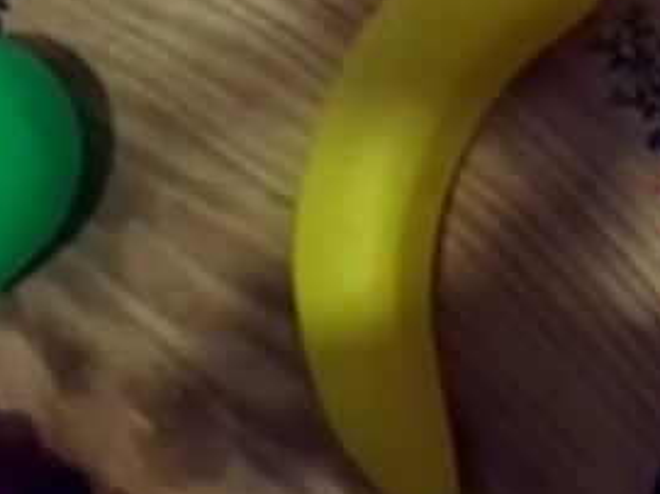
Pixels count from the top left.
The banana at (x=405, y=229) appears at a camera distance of 0.198 m.
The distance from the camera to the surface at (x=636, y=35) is 0.203 m.
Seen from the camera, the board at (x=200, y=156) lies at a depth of 0.251 m.
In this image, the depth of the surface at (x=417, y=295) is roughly 0.205 m.
